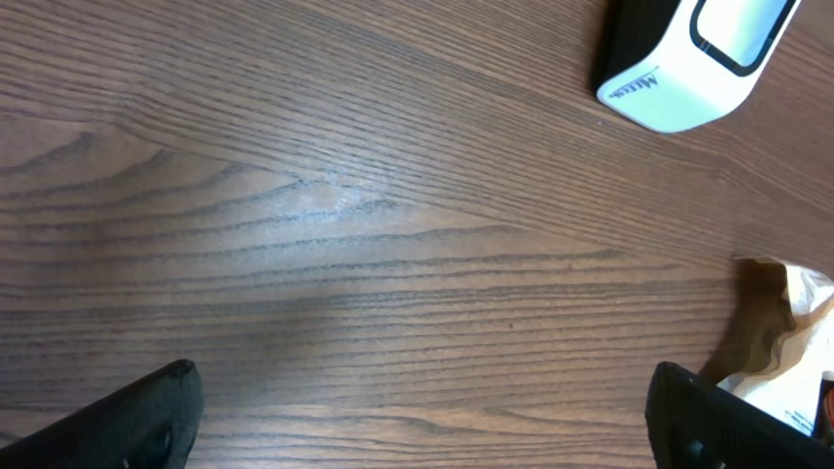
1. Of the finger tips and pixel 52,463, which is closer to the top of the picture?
the finger tips
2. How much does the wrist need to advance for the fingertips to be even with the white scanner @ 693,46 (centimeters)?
21.0
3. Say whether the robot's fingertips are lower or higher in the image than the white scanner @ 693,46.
lower
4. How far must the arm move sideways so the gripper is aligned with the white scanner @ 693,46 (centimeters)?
right by 16.8
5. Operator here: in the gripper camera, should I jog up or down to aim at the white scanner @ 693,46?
up
